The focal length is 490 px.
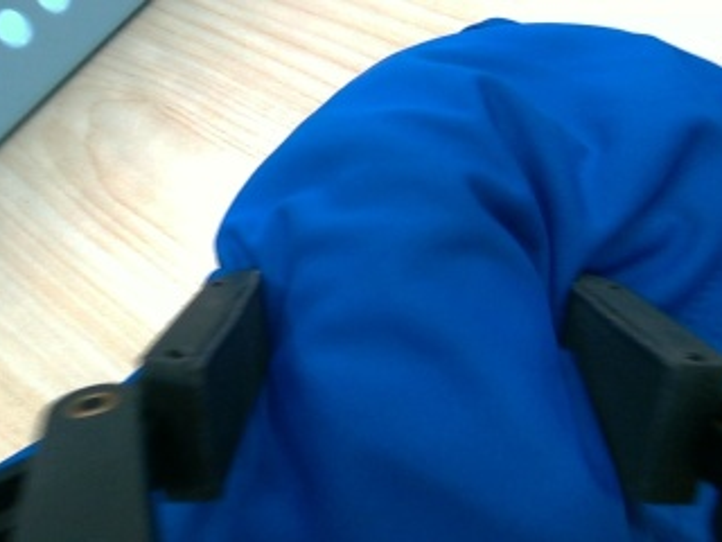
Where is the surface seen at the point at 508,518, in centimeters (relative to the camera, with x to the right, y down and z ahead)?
(1.7, 2.8, 5.6)

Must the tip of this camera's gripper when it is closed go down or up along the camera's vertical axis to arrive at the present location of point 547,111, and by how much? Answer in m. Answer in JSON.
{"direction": "up", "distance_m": 0.035}

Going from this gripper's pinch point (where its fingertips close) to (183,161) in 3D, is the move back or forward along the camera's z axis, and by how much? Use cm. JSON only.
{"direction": "forward", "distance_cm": 2.6}

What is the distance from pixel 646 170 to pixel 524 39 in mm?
41

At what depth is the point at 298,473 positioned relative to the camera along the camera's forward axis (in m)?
0.064

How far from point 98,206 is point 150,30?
67mm

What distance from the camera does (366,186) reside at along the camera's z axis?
3.01 inches

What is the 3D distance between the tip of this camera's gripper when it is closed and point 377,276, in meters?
0.046

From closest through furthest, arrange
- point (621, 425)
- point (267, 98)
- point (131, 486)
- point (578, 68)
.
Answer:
point (131, 486) → point (621, 425) → point (578, 68) → point (267, 98)

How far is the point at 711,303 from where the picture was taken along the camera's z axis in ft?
0.296

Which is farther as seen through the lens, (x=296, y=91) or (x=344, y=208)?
(x=296, y=91)

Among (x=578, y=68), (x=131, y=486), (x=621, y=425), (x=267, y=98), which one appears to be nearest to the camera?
(x=131, y=486)

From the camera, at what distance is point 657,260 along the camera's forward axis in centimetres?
8.9

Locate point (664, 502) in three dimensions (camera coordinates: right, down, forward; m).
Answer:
(0.041, 0.032, 0.066)

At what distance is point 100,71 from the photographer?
15.6 centimetres

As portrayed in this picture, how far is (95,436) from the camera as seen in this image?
55 millimetres

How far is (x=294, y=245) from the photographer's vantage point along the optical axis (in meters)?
0.076

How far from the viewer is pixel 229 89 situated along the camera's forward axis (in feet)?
0.486

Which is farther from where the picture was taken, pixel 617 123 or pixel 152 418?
pixel 617 123

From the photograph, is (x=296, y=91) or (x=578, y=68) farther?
(x=296, y=91)

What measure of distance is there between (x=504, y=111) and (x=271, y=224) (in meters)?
0.044

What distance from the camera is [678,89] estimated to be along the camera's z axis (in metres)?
0.092

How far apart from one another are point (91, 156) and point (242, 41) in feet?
0.192

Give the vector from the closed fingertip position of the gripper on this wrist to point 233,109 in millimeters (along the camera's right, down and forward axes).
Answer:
(-47, -54, 33)

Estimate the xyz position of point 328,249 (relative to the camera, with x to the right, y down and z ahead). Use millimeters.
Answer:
(-5, -3, 72)

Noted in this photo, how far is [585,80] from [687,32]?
0.243ft
